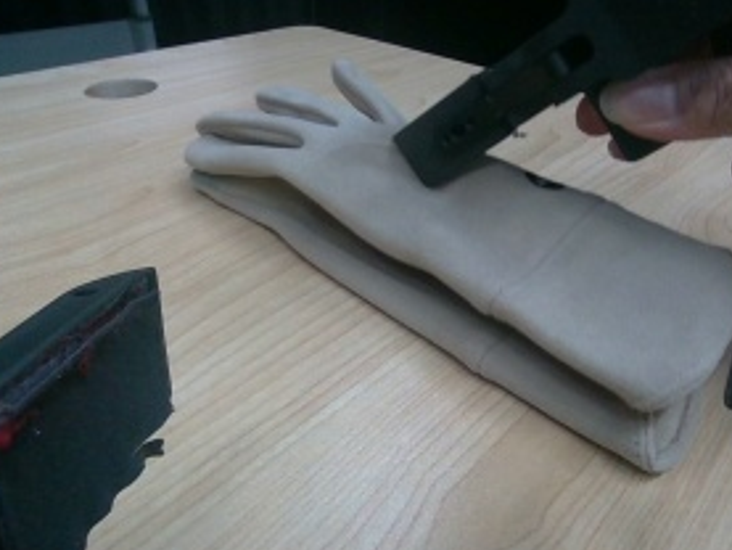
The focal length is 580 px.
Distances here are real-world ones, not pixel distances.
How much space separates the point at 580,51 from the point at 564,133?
0.226m

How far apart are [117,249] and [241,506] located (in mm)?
141

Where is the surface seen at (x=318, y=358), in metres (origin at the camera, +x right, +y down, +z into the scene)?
(-0.015, 0.027, 0.191)

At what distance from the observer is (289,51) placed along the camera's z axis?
524 mm

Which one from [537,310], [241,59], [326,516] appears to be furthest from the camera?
[241,59]

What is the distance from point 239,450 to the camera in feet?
0.525

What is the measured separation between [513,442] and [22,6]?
1.328 m

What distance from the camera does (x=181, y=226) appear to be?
0.262 metres

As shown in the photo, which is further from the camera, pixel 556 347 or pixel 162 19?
pixel 162 19

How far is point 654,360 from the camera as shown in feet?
0.488

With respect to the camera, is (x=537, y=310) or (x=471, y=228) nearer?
(x=537, y=310)

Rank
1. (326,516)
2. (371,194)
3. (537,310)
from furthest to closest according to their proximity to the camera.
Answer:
(371,194) → (537,310) → (326,516)

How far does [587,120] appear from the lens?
7.80 inches

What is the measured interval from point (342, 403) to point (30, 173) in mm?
230

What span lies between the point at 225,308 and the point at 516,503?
0.399 feet

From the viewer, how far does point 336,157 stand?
22.8 centimetres

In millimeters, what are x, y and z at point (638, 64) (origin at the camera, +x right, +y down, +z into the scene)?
(69, -54, 142)

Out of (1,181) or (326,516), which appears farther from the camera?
(1,181)

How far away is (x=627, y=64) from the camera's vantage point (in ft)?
0.468

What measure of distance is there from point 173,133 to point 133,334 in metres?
0.298

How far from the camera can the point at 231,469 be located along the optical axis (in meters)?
0.155

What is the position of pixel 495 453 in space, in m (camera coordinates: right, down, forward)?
(0.036, 0.050, 0.159)

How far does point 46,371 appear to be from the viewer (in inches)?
2.66
